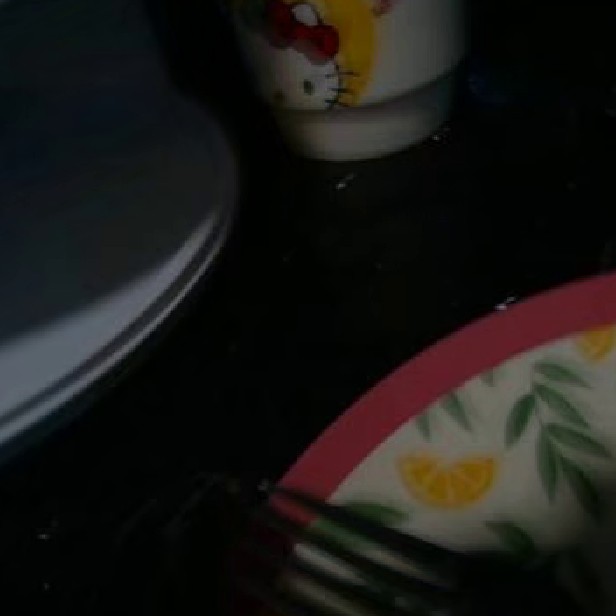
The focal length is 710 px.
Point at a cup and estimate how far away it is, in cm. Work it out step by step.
Position in the image: (352, 34)
Opposite edges: (242, 49), (462, 49)
Apparent size = 462 − 242 = 220 px
Physical size ≈ 6.9 cm
Depth = focal length × physical size ÷ apparent size = 710 × 6.9 ÷ 220 = 22.3 cm
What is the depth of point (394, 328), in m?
0.174
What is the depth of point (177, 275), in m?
0.178
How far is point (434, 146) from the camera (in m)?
0.229
